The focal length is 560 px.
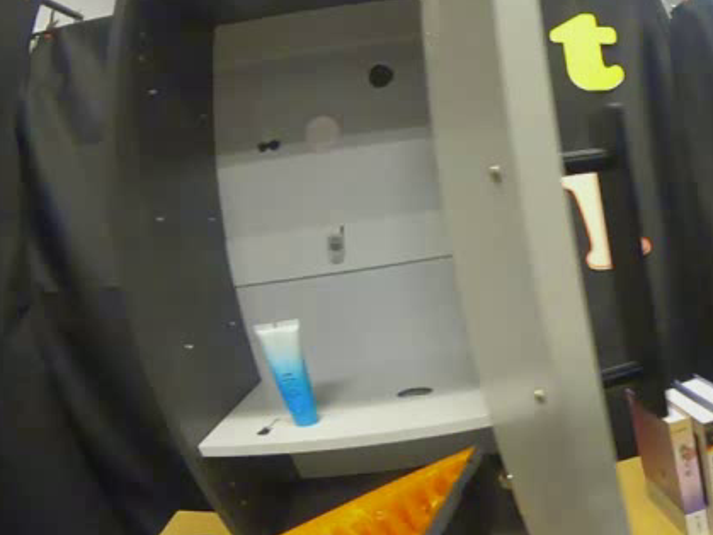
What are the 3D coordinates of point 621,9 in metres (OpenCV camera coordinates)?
(0.802, -0.995, 1.512)

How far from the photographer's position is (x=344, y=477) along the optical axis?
79.3cm

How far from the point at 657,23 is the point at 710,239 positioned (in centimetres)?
89.6

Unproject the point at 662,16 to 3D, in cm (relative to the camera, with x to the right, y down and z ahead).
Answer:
(95.0, -98.8, 148.7)

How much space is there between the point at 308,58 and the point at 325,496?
71.5 cm

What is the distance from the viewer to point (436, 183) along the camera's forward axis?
78.6cm

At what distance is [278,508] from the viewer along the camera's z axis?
706mm

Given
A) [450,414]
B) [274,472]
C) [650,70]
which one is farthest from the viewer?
[650,70]

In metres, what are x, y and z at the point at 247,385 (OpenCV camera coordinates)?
(-0.169, 0.186, 0.779)

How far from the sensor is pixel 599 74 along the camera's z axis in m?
1.489

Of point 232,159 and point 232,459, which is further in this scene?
point 232,159

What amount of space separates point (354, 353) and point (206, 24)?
0.589m

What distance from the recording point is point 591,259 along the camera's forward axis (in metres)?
1.372

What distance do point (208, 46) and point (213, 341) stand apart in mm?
480

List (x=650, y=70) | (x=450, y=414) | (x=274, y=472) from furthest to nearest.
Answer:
(x=650, y=70) > (x=274, y=472) > (x=450, y=414)

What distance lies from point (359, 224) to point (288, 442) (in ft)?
1.216

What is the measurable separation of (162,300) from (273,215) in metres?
0.271

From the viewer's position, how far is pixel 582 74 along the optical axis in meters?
1.496

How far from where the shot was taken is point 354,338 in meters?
0.811

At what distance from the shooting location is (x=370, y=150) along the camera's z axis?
799 millimetres

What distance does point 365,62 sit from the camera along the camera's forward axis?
798 millimetres
